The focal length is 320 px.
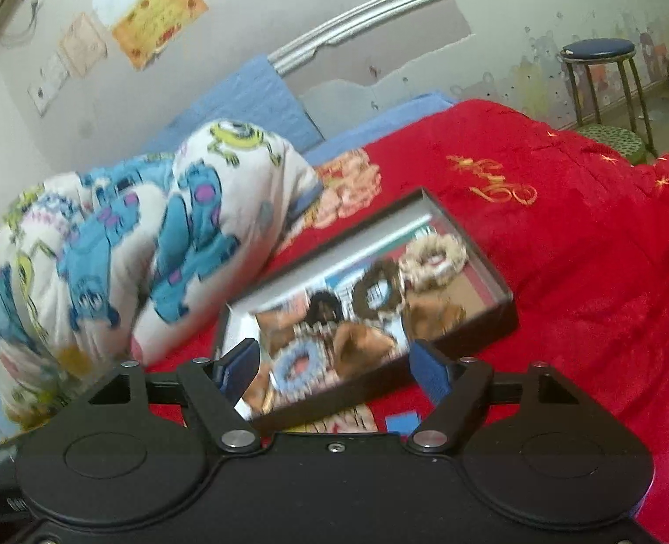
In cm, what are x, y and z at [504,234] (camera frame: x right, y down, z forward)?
(16.1, -3.5, 27.9)

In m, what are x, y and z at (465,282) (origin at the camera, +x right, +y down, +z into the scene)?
(0.117, 0.010, 0.276)

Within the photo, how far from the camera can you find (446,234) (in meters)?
0.33

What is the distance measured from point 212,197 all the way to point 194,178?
53 millimetres

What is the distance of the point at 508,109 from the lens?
515 mm

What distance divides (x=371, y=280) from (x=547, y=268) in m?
0.18

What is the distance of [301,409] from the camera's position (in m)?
0.25

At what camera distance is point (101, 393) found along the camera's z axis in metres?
0.07

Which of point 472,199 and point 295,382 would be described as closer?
point 295,382

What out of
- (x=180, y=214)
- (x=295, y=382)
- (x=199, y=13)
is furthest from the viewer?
(x=199, y=13)

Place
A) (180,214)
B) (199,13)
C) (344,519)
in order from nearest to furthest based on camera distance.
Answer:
(344,519) → (180,214) → (199,13)

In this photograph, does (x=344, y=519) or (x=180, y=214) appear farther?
(x=180, y=214)

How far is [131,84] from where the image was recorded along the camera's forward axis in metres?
0.92

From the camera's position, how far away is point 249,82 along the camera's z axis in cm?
96.7

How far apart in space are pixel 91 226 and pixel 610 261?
727 mm

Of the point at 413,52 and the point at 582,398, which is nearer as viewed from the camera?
the point at 582,398

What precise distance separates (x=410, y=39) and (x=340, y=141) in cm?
49.3

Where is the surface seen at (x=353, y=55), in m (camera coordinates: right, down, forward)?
(0.066, -0.734, 0.931)

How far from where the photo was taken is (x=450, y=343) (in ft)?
0.71

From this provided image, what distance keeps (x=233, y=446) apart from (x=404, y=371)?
0.20m

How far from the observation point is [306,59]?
3.071 ft

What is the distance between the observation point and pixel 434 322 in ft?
0.77

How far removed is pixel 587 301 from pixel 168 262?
54.1 centimetres
